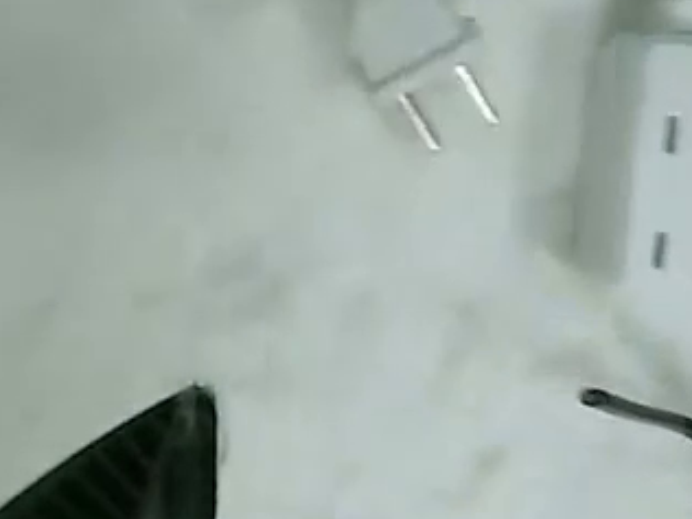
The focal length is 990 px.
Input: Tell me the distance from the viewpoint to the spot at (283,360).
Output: Its depth is about 22.3 cm.
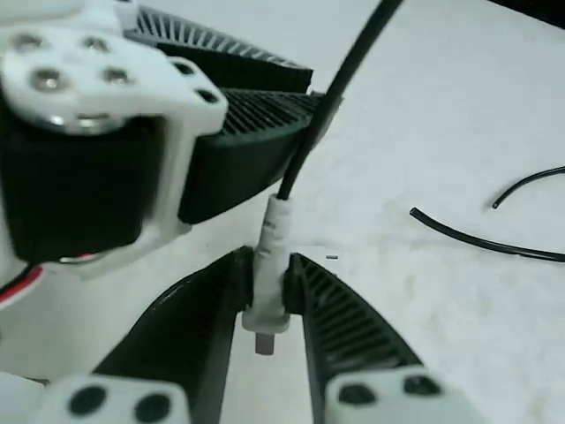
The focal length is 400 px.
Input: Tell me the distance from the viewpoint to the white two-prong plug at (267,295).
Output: Its depth is about 12.8 cm.
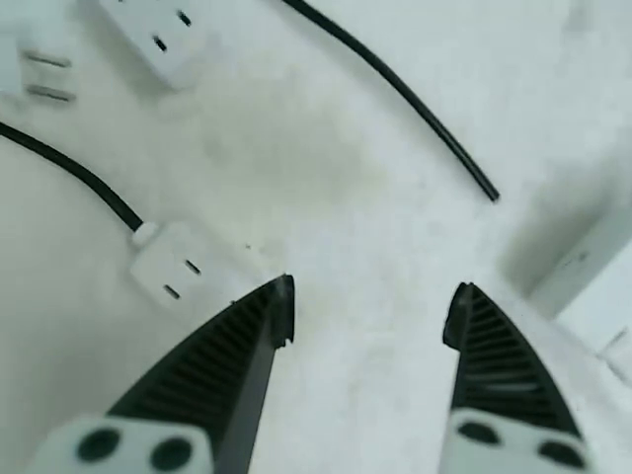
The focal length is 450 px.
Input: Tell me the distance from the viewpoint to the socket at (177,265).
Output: Its depth is about 18.8 cm.
